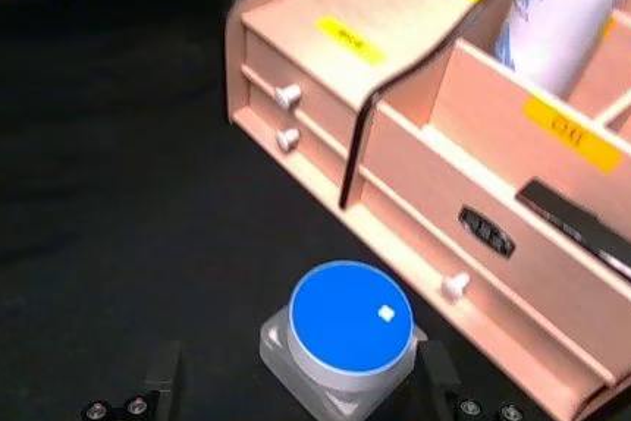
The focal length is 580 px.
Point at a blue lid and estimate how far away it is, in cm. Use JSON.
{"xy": [349, 311], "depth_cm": 25.2}
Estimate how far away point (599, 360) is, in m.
0.248
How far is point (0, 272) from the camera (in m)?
0.321
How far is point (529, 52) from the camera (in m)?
0.286
